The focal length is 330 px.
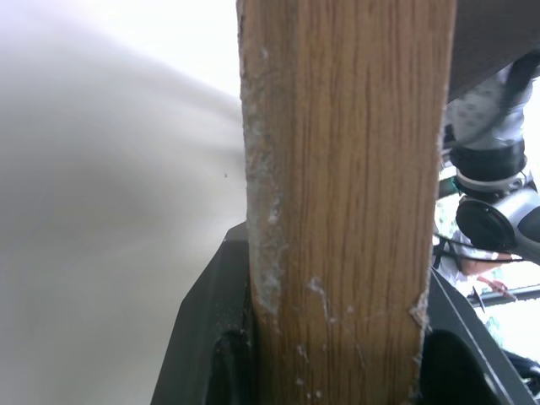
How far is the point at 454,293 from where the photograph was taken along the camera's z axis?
0.228ft

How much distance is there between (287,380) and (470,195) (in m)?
0.35

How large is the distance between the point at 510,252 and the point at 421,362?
1.141ft

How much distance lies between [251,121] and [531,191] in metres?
0.37

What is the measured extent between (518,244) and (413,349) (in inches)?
13.39

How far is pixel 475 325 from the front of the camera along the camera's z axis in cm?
6.2

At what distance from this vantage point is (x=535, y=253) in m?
0.31

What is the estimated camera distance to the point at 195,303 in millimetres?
64

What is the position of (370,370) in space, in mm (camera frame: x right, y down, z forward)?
(18, 30, 59)

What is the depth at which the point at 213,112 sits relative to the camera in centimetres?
25.7

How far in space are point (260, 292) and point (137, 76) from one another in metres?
0.20

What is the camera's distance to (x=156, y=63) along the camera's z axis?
0.743 ft

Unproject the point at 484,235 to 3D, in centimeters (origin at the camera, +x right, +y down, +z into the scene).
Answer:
(22.6, 3.3, 34.4)

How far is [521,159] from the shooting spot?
0.962 ft

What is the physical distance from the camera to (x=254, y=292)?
0.06m

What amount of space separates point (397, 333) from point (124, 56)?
8.66 inches

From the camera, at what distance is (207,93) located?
258 millimetres

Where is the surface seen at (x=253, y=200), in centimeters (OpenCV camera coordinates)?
(-0.3, -0.1, 6.0)
